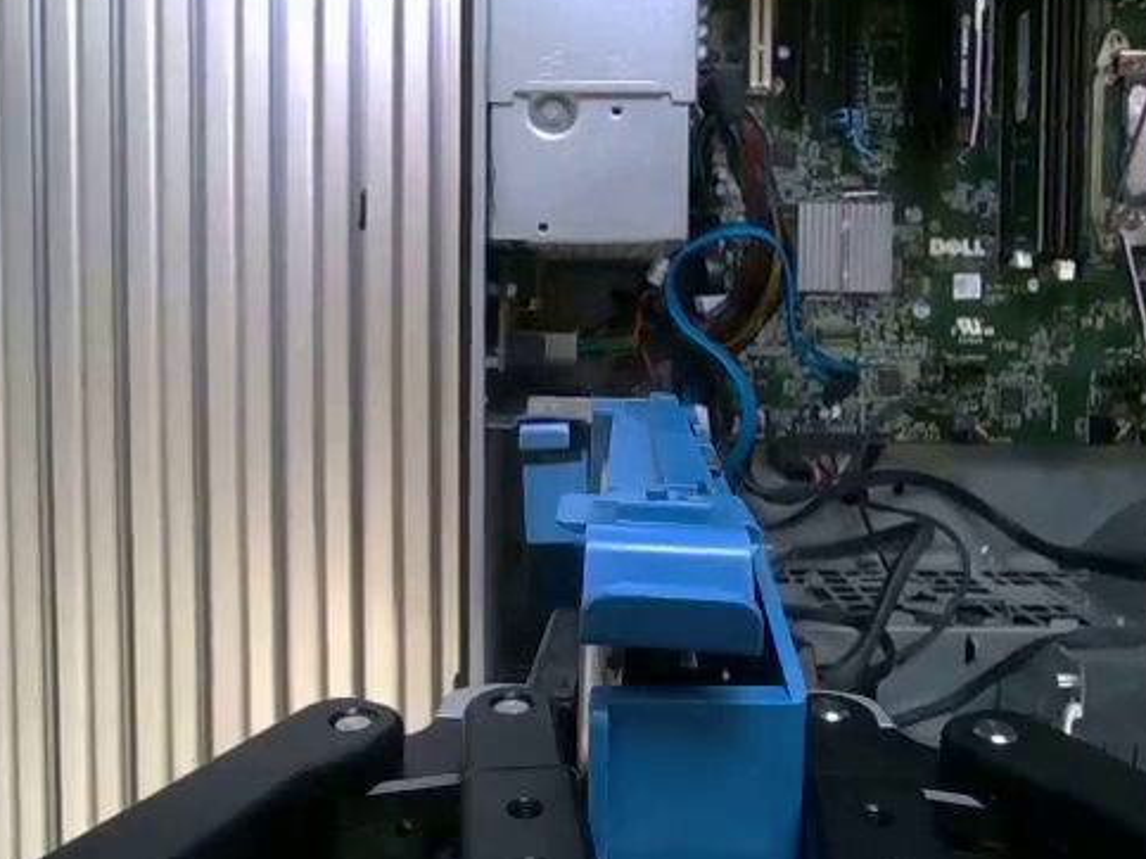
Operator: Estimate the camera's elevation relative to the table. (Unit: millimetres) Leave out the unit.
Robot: 466
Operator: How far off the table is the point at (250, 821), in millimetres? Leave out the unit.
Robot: 378
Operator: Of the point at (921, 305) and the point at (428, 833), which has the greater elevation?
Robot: point at (428, 833)
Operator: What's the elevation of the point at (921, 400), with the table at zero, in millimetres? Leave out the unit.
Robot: 28
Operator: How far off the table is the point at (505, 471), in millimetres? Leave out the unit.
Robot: 138
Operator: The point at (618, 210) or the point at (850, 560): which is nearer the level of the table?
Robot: point at (850, 560)
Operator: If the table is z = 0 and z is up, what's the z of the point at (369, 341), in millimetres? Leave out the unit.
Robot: 0
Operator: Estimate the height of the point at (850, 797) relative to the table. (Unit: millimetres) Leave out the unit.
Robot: 372
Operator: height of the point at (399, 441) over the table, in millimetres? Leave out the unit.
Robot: 0
